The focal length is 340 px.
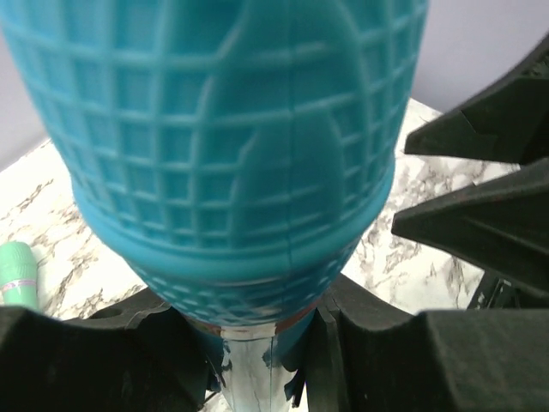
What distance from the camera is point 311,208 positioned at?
0.055 metres

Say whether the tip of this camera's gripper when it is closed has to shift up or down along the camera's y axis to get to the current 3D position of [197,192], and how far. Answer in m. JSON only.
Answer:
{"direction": "up", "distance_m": 0.021}

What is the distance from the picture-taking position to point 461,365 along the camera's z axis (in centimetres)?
3.0

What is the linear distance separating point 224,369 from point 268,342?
2.4cm

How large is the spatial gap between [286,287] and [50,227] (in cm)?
56.8

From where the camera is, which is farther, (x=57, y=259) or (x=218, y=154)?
(x=57, y=259)

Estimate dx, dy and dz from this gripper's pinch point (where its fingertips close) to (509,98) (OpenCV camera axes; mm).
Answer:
(153, -89, 60)

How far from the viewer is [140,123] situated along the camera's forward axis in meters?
0.044

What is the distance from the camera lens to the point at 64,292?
46.4 centimetres

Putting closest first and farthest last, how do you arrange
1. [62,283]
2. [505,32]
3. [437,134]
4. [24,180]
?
[437,134] → [62,283] → [505,32] → [24,180]

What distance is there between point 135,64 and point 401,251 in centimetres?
50.1

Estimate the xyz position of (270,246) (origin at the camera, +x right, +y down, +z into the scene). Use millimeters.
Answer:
(-1, 6, 57)

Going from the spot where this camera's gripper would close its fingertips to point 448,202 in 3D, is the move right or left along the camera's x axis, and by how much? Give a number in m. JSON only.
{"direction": "right", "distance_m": 0.091}

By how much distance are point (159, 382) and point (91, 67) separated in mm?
61

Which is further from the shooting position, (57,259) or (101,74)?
(57,259)

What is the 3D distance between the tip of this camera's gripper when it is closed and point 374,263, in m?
0.370

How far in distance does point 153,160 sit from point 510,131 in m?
0.250

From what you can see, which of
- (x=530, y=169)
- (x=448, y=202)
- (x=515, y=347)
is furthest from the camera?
(x=448, y=202)

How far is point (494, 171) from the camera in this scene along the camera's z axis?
55.7 cm

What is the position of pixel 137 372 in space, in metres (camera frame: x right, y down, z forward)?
(-0.025, 0.029, 0.059)

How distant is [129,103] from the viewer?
4.3 cm

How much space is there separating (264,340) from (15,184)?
0.635 m

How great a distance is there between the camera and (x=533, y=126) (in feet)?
0.706

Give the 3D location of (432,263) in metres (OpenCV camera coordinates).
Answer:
(0.226, 0.077, 0.484)

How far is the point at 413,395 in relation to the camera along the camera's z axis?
0.123 feet

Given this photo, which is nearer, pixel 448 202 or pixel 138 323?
pixel 138 323

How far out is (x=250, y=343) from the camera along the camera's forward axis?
8.6 centimetres
